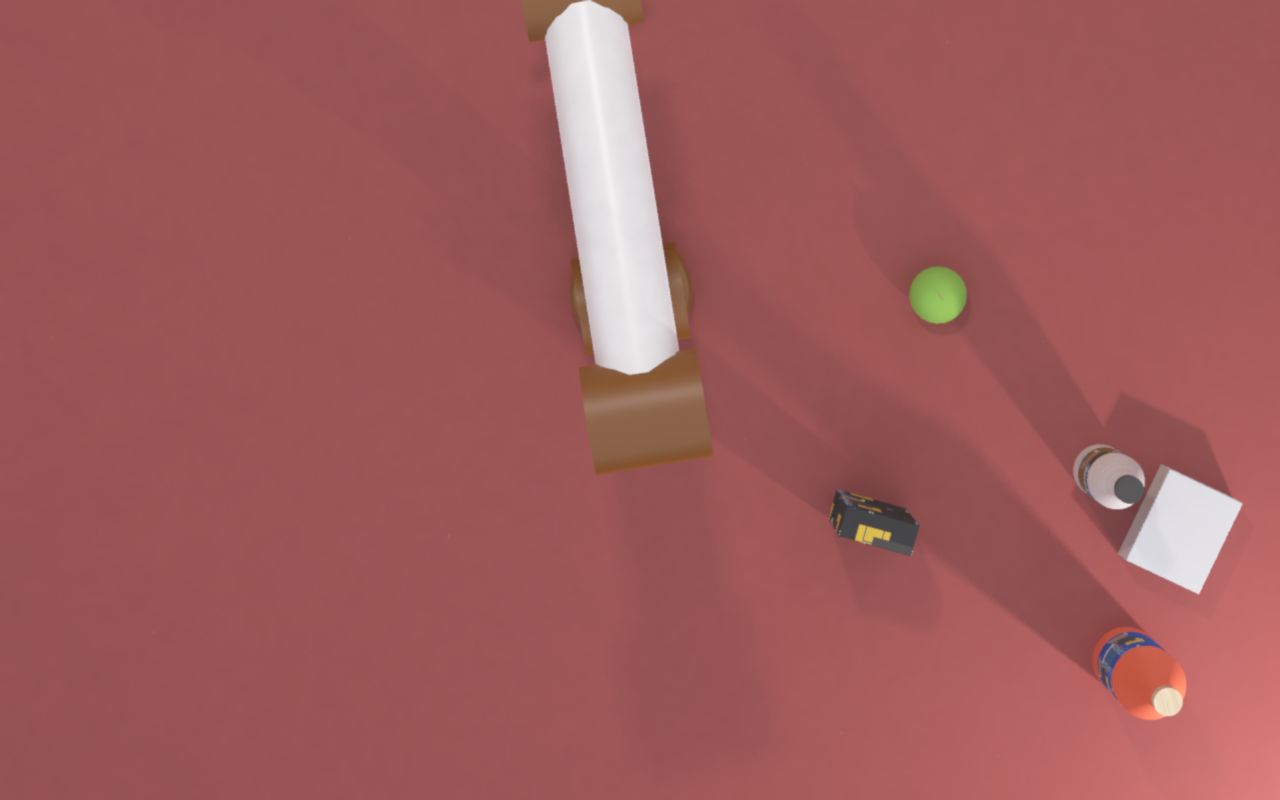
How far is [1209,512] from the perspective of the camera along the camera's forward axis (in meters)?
3.68

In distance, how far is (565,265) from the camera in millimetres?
3724

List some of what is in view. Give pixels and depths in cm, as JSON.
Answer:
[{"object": "bottle", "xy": [1139, 673], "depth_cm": 353.8}]

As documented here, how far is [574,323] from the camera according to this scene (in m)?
3.73

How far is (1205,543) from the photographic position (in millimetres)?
3682

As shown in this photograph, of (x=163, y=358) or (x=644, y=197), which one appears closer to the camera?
(x=644, y=197)

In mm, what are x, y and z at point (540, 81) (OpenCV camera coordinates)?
(-112, -360, 3709)

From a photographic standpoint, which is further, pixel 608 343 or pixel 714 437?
pixel 714 437

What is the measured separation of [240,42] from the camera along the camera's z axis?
3.71m

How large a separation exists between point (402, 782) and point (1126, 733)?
0.83 m

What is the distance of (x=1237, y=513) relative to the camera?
3.68 meters

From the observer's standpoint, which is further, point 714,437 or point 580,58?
point 714,437

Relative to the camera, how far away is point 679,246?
12.212ft

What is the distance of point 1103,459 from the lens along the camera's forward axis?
11.809ft

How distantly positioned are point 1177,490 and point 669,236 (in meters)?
0.64

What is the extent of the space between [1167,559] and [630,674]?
0.62 m

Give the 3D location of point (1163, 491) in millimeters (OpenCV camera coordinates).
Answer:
(586, 102, 3678)

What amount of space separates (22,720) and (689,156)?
99.8 cm
